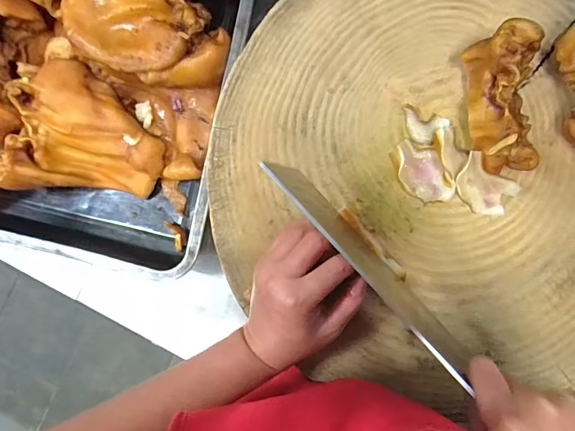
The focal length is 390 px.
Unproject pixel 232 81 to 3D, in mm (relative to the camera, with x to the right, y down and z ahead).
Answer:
(-48, -126, 407)

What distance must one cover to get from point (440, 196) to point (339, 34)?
181mm

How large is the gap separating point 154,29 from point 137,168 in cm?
14.4

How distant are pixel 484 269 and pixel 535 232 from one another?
6.0 centimetres

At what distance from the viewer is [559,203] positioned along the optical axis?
1.120 feet

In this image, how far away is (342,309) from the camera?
1.048 feet

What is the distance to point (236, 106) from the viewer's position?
405 mm

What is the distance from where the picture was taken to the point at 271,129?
0.399m

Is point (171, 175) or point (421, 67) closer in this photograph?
point (421, 67)

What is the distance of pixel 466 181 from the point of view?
34.8 cm

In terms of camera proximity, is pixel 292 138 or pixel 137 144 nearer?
pixel 292 138

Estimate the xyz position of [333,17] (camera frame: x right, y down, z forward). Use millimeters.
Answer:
(48, -185, 391)

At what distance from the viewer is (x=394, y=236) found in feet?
1.213

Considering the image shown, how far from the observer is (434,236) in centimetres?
36.2

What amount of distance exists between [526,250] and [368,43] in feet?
0.812

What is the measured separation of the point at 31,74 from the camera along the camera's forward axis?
0.488 metres

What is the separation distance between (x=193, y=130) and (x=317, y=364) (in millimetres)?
292

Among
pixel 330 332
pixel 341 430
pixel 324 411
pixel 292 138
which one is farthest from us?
pixel 292 138

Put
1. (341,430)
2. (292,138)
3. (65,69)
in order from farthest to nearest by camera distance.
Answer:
(65,69) → (292,138) → (341,430)

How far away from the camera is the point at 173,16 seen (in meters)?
0.433

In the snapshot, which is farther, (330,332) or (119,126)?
(119,126)

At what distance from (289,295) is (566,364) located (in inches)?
10.81

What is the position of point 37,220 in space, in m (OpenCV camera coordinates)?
(-0.291, 0.010, 0.531)
